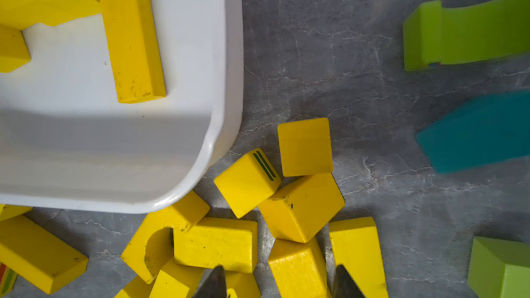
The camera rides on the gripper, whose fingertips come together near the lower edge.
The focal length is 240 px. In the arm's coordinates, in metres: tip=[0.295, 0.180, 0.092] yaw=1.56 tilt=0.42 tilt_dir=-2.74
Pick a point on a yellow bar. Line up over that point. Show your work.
Yellow bar: pixel (303, 270)
Spot straight below the gripper: (293, 227)
Error right in the picture ~ 0.007 m
Error up in the picture ~ -0.026 m
Picture right, in the arm's axes = (cos(yaw), sin(yaw)) = (cos(1.56), sin(1.56)) = (0.011, 1.000)
Picture up, in the arm's axes = (-sin(yaw), cos(yaw)) = (-1.000, 0.011)
Move = error right * picture right + error up * picture up = 0.007 * (0.011, 1.000) + (-0.026) * (-1.000, 0.011) = (0.026, 0.007) m
Target = tip + move = (0.295, 0.180) + (0.026, 0.007) = (0.321, 0.187) m
Length of the move = sqrt(0.026**2 + 0.007**2) = 0.027 m
Lined up before moving (within 0.02 m)? 0.027 >= 0.02, so no
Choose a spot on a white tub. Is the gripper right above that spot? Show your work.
White tub: pixel (228, 28)
Spot straight below the gripper: (293, 227)
Error right in the picture ~ -0.025 m
Error up in the picture ~ 0.097 m
Picture right, in the arm's axes = (cos(yaw), sin(yaw)) = (cos(1.56), sin(1.56)) = (0.011, 1.000)
Picture up, in the arm's axes = (-sin(yaw), cos(yaw)) = (-1.000, 0.011)
Move = error right * picture right + error up * picture up = -0.025 * (0.011, 1.000) + 0.097 * (-1.000, 0.011) = (-0.097, -0.024) m
Target = tip + move = (0.295, 0.180) + (-0.097, -0.024) = (0.198, 0.156) m
Length of the move = sqrt((-0.097)**2 + (-0.024)**2) = 0.100 m
Lined up (within 0.02 m)? 0.100 >= 0.02, so no
